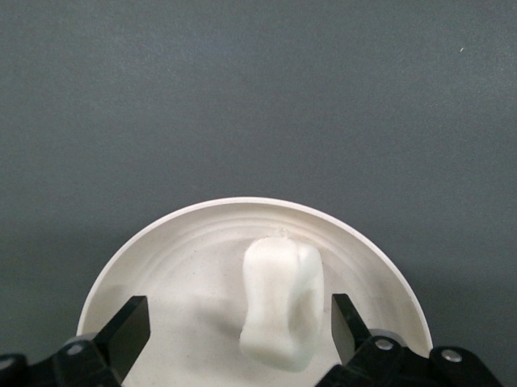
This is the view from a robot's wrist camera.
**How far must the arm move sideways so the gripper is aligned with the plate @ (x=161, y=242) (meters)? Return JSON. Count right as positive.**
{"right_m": -0.047}

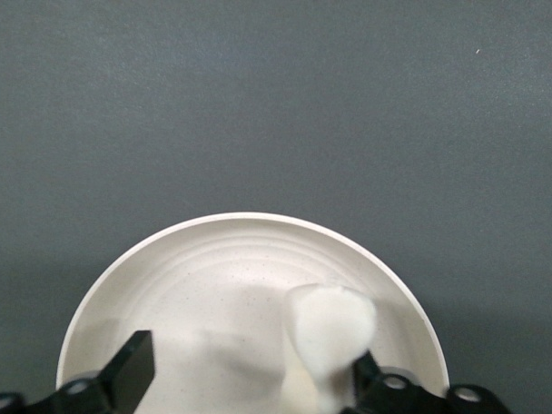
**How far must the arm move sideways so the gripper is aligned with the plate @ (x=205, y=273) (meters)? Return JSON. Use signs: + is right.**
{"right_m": -0.025}

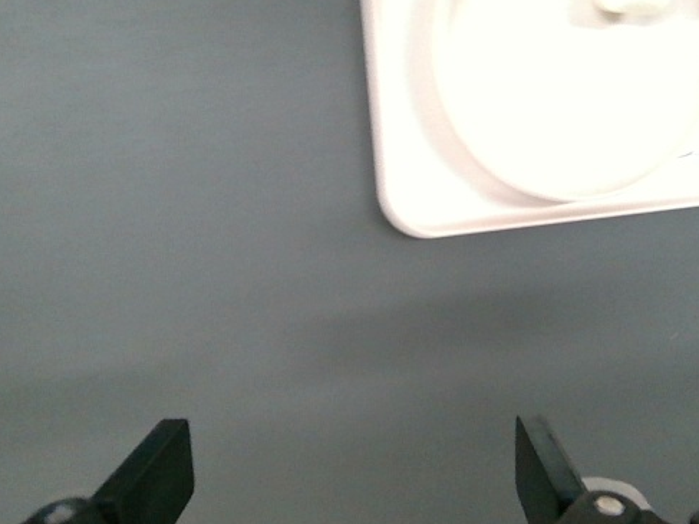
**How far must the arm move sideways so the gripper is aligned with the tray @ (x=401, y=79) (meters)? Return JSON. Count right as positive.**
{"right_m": 0.017}

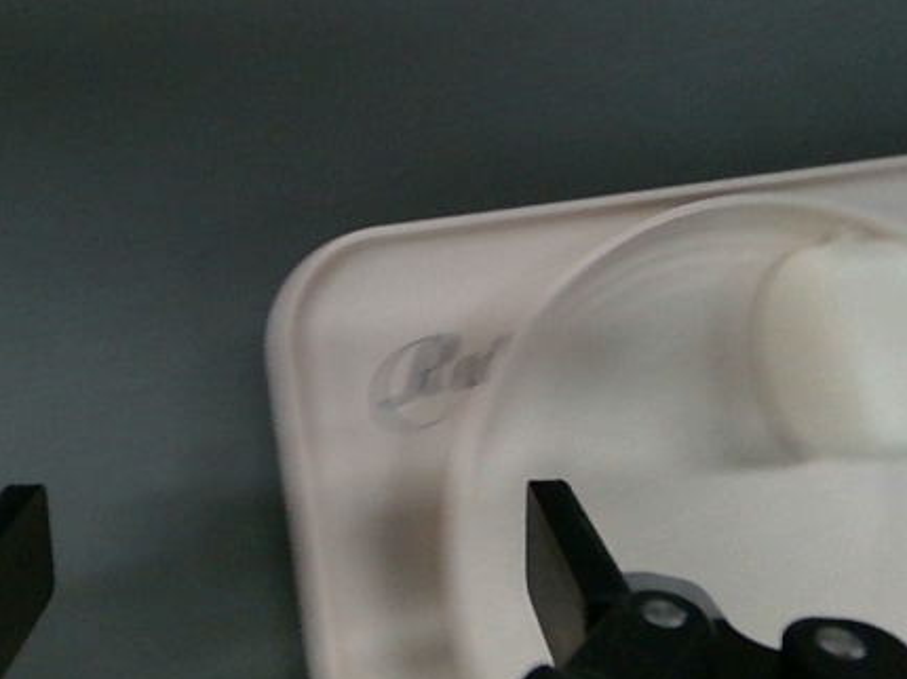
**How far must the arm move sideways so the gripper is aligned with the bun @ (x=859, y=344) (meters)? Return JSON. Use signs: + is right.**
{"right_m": 0.157}

